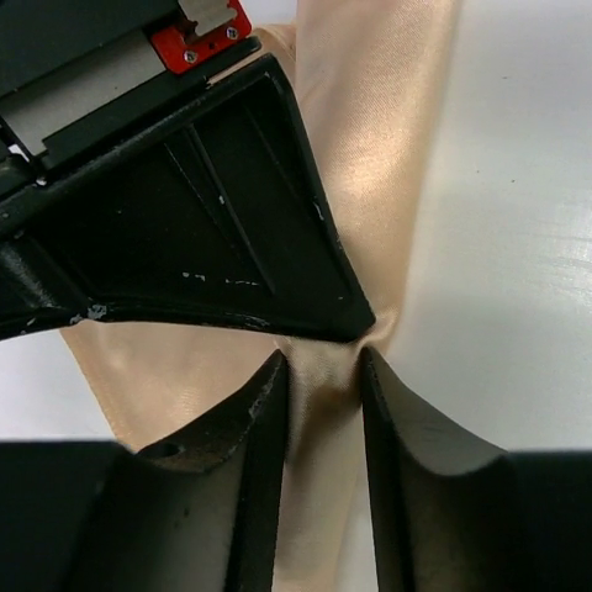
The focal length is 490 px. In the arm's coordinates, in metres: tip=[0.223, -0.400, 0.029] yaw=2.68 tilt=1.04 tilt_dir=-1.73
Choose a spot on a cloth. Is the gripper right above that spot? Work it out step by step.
Cloth: at (363, 62)
Spot straight below the gripper: (329, 357)
Error right in the image ≈ 0.012 m
Error up in the image ≈ 0.097 m
Image right, in the arm's axes = (cos(yaw), sin(yaw)) = (cos(2.68), sin(2.68)) = (-0.895, 0.445)
Image up, in the arm's axes = (-sin(yaw), cos(yaw)) = (-0.445, -0.895)
Move = error right × image right + error up × image up = 0.012 × (-0.895, 0.445) + 0.097 × (-0.445, -0.895) = (-0.054, -0.081) m
Goal = tip + move = (0.223, -0.400) + (-0.054, -0.081) = (0.169, -0.481) m
Distance to move = √((-0.054)² + (-0.081)²) = 0.097 m
Lined up (within 0.02 m)? 0.097 ≥ 0.02, so no
